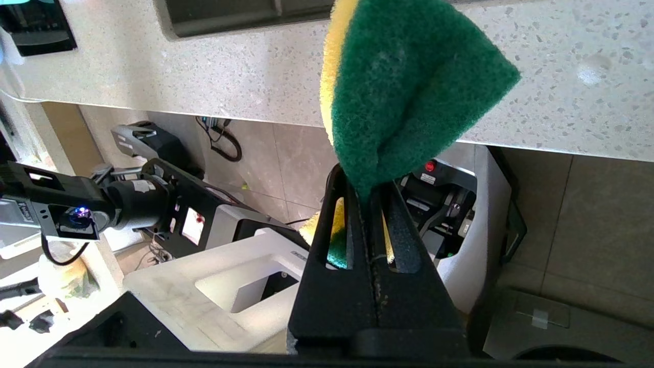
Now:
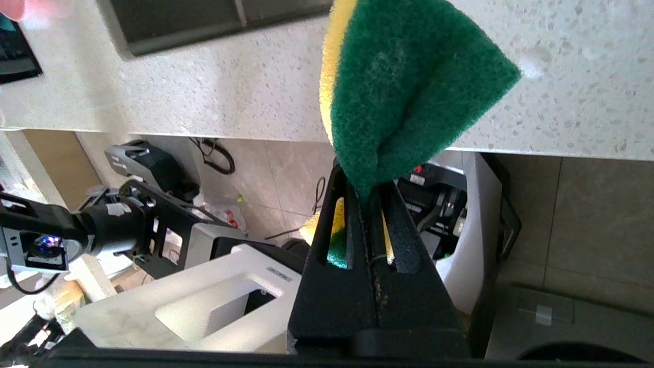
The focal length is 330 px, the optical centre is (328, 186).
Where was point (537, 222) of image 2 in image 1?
[540, 228]
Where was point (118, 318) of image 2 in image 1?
[163, 286]
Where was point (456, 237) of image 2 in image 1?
[461, 237]
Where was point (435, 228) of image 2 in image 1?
[439, 227]
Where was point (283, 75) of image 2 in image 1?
hidden
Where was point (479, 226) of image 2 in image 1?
[485, 228]
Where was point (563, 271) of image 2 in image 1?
[562, 278]
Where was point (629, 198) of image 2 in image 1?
[633, 210]
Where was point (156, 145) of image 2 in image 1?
[163, 127]
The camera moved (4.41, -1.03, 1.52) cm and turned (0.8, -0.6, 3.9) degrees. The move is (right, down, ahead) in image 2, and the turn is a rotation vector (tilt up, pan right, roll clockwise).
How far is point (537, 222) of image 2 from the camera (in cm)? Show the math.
Match in image 1: (540, 228)
Lens distortion: small
With the camera's turn undone = (540, 228) rotated by (-0.8, 0.6, -3.9) degrees = (548, 218)
Shift in x = 548 − 537 = 11 px
Pixels from centre = 548 − 328 = 220 px
Depth = (focal length × move right − pixels from centre × move ahead) / shift = (330 × 4.41 − 220 × 1.52) / 11 = (1455.3 − 334.4) / 11 = 1120.9 / 11 = 101.9 cm
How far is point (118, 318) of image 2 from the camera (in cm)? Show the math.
Match in image 1: (163, 286)
Lens distortion: small
With the camera's turn undone = (163, 286) rotated by (-0.8, 0.6, -3.9) degrees = (174, 301)
Shift in x = 174 − 118 = 56 px
Pixels from centre = 174 − 328 = -154 px
Depth = (focal length × move right − pixels from centre × move ahead) / shift = (330 × 4.41 − (-154) × 1.52) / 56 = (1455.3 − (-234.08)) / 56 = 1689.38 / 56 = 30.2 cm
